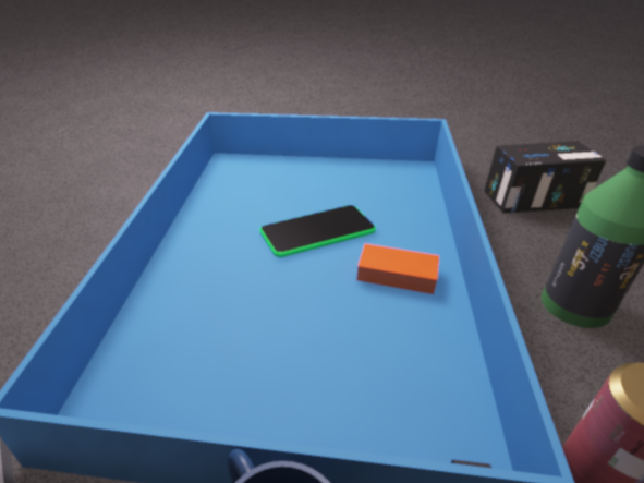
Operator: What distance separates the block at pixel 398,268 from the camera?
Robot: 53.4 cm
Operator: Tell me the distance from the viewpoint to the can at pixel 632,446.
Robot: 27.3 cm
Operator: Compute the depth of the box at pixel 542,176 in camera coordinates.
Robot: 65.7 cm
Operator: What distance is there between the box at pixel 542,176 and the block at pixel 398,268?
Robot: 27.2 cm
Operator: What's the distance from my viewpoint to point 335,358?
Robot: 45.3 cm
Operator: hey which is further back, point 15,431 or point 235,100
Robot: Point 235,100
